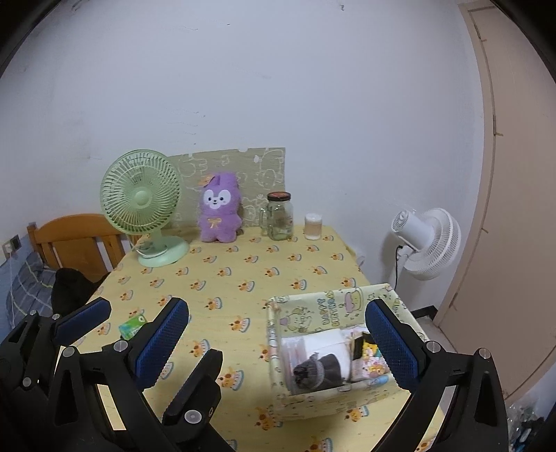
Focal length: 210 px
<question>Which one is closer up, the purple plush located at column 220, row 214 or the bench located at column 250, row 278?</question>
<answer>It looks like the bench is nearer.</answer>
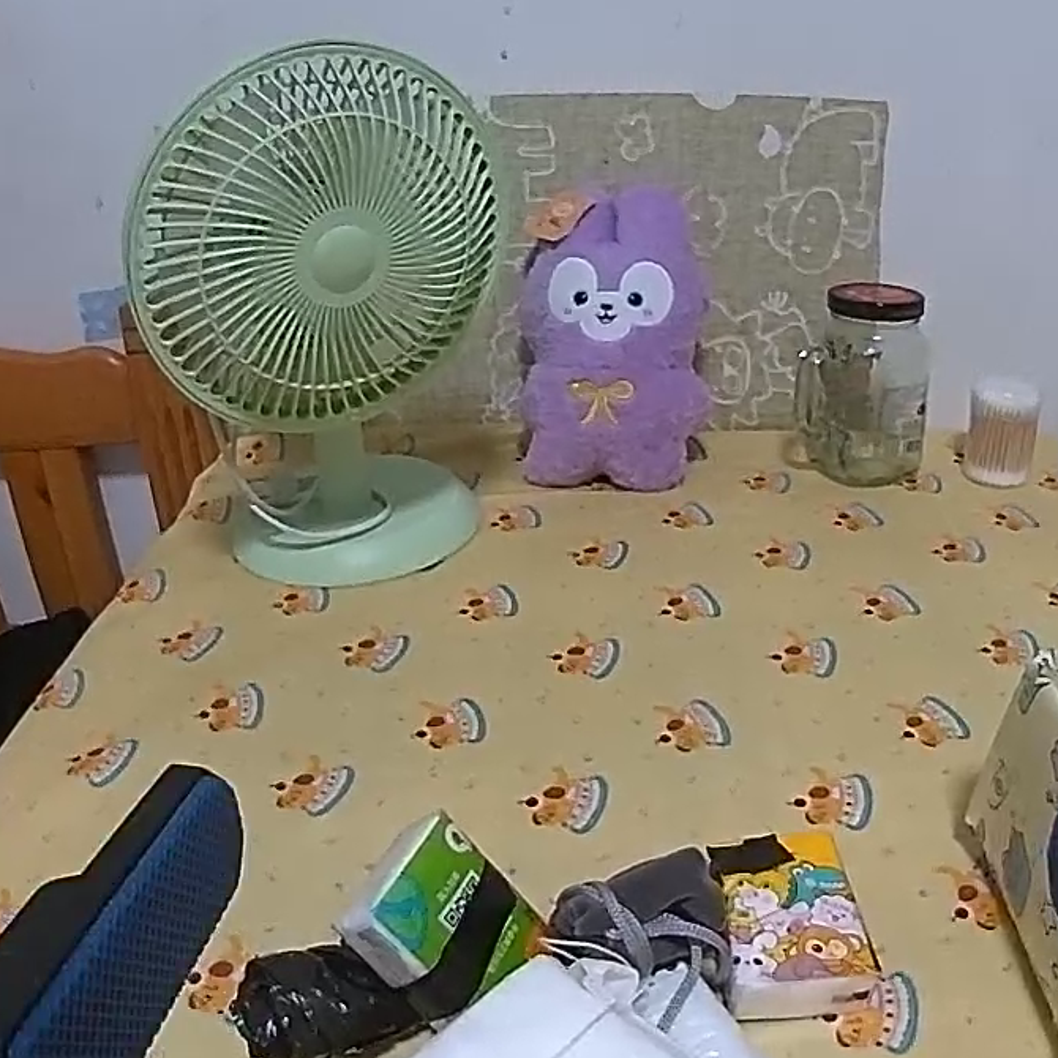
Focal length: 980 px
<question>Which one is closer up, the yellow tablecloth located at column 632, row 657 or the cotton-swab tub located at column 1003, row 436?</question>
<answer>It looks like the yellow tablecloth is nearer.</answer>
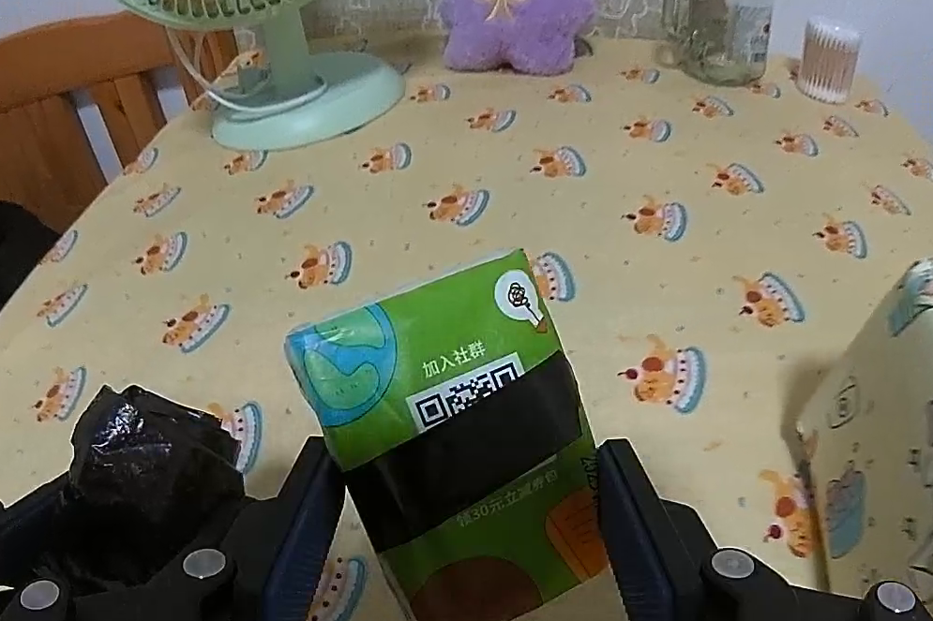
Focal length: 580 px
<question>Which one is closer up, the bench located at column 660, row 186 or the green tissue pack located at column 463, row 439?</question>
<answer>It looks like the green tissue pack is nearer.</answer>
